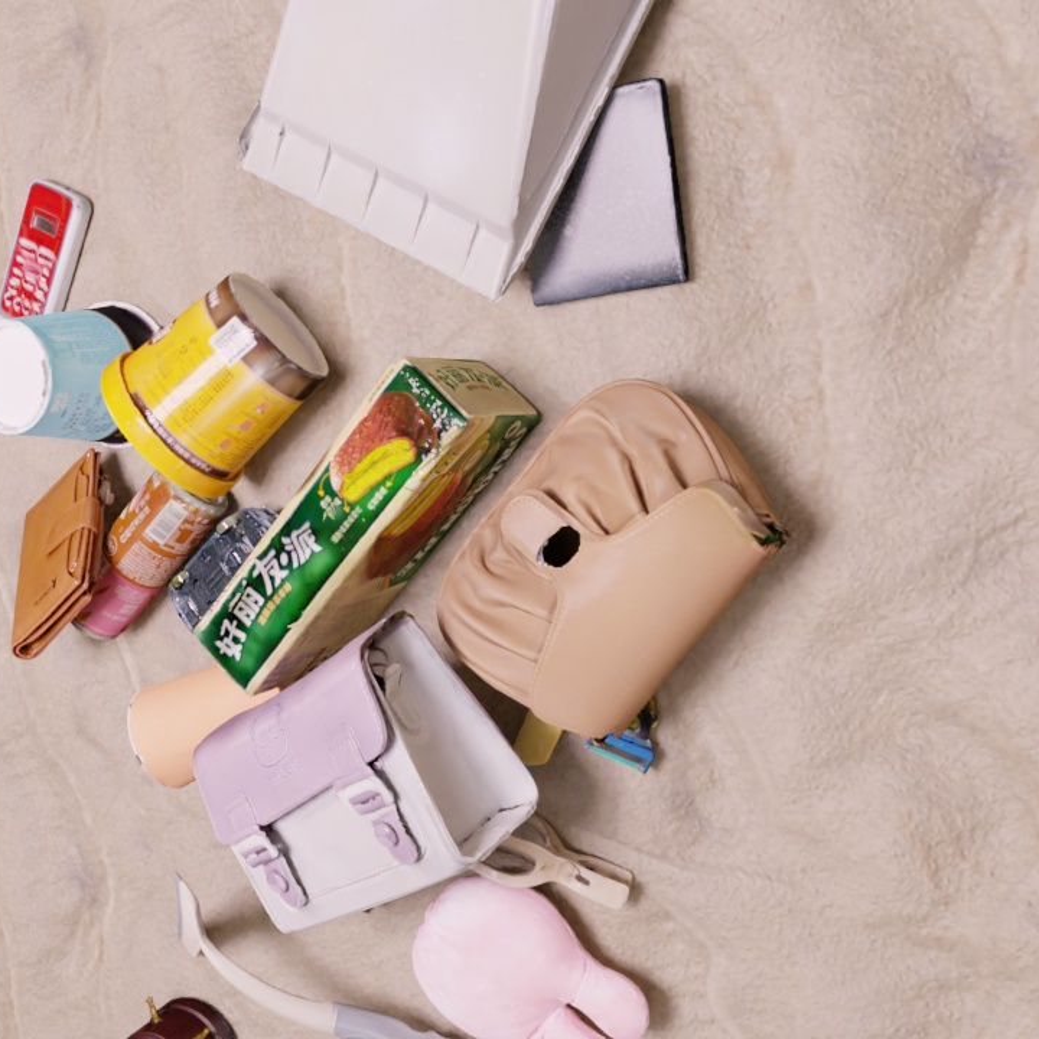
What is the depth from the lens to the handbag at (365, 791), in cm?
81.5
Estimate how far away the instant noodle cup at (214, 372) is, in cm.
89.2
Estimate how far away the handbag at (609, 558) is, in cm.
77.1
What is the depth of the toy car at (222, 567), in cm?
95.1
